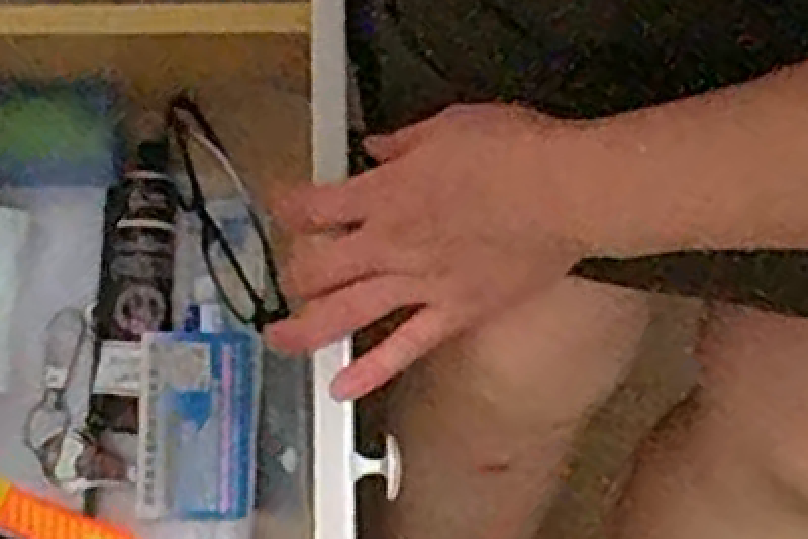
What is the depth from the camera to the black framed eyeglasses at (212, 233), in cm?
60.4
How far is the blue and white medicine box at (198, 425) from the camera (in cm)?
56.8
